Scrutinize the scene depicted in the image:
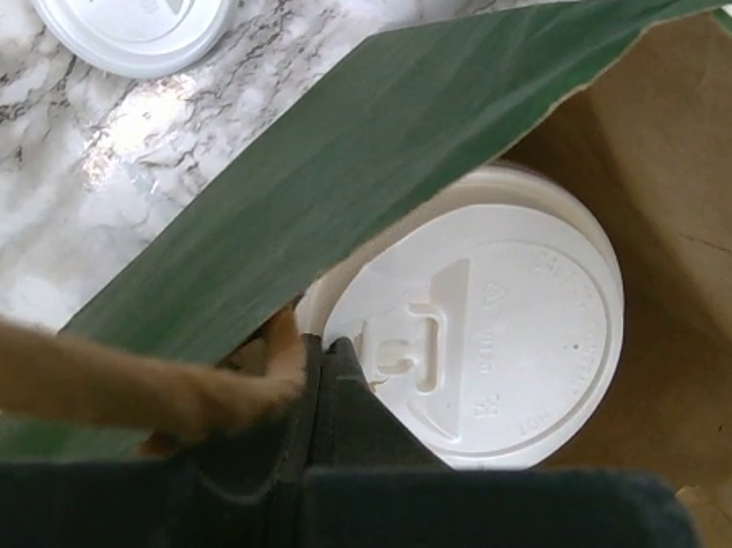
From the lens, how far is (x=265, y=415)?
0.094m

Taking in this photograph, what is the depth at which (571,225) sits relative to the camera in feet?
0.489

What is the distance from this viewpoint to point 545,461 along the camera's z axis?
17.6 cm

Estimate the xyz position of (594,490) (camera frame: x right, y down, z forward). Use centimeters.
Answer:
(1.2, 1.1, 3.3)

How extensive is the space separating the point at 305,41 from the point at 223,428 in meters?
0.265

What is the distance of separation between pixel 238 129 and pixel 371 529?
1.022 ft

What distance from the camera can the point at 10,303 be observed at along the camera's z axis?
1.101ft

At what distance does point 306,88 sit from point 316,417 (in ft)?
0.842

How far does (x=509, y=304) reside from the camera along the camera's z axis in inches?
6.03

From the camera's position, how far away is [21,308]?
1.107ft

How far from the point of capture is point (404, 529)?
0.104 ft

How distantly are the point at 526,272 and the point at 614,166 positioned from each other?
30 mm

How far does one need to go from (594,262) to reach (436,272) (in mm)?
40

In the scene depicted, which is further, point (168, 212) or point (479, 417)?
point (168, 212)

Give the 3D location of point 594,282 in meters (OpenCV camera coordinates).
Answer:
(0.055, 0.002, 0.155)

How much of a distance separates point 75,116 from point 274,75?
0.330 feet

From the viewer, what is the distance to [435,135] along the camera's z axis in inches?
4.77

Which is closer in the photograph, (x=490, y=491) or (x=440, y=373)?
(x=490, y=491)

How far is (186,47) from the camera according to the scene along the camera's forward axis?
0.289 m

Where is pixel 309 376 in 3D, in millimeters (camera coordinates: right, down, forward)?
(-10, 18, 114)

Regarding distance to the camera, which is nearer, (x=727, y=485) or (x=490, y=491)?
(x=490, y=491)

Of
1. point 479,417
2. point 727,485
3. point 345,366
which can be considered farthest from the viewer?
point 479,417

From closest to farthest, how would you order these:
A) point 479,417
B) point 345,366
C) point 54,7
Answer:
point 345,366
point 479,417
point 54,7
